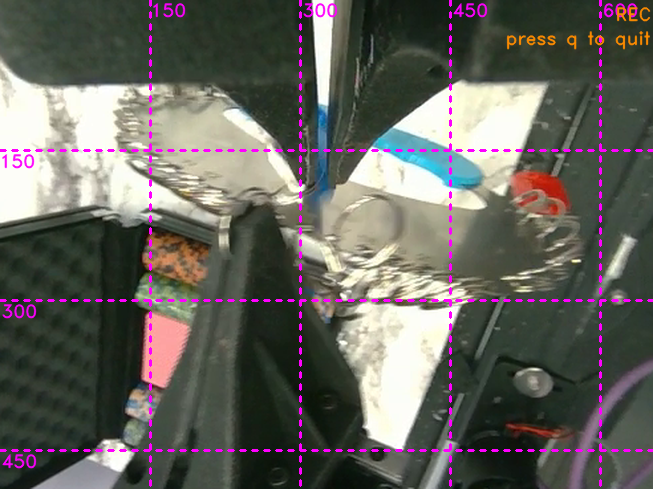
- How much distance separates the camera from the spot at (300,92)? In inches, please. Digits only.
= 3.2
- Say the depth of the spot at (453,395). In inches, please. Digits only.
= 19.4
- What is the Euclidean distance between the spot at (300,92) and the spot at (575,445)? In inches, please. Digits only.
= 19.7
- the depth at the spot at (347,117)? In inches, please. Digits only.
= 4.2
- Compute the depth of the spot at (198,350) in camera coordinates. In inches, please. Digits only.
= 5.6
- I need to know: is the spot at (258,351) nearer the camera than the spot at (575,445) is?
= Yes.
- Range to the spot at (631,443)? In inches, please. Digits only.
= 18.2
